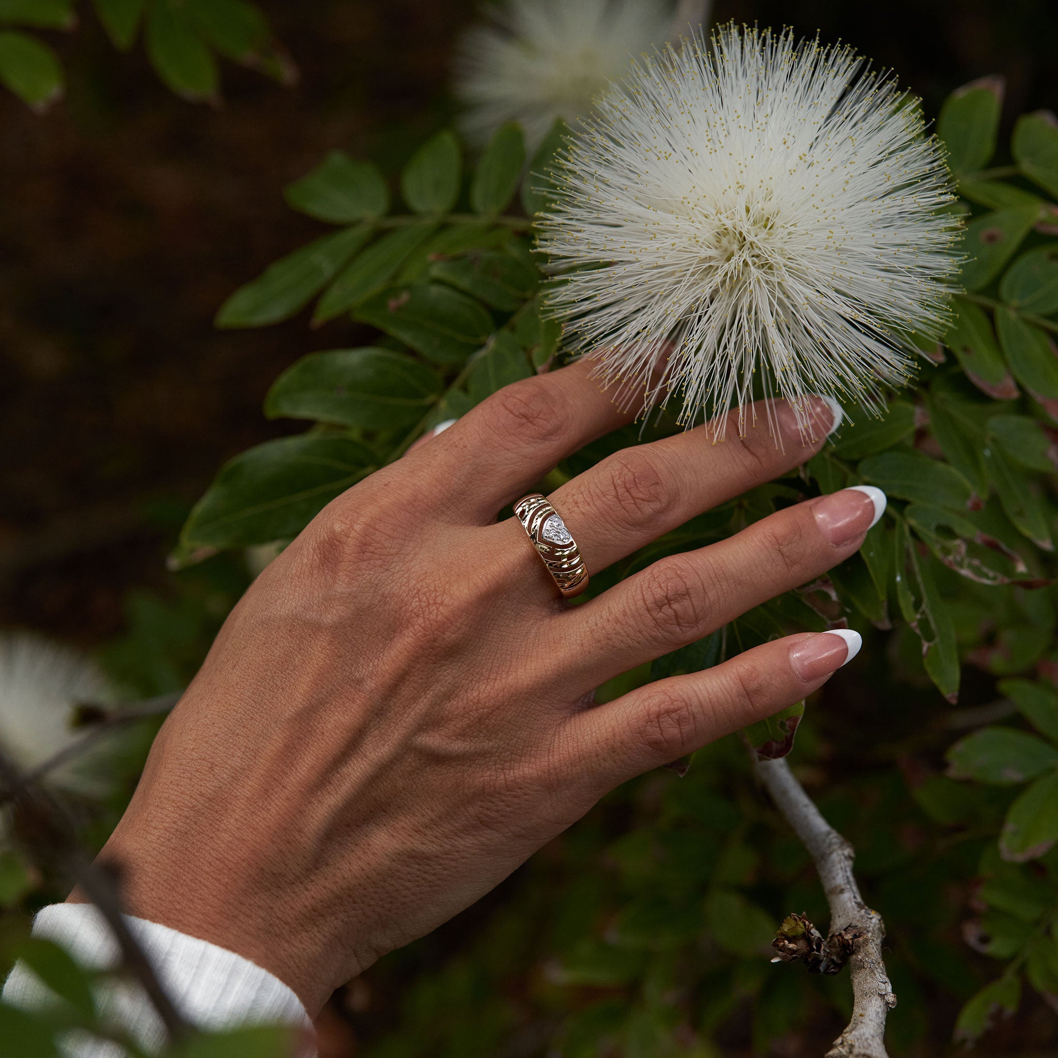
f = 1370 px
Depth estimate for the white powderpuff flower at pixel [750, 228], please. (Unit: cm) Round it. Approx. 26 centimetres.
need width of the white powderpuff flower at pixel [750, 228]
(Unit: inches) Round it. Approx. 3 inches.
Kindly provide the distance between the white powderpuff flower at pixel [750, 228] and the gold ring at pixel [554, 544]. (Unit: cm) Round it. Approx. 7 centimetres.
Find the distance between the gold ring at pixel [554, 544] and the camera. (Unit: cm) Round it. Approx. 26 centimetres.
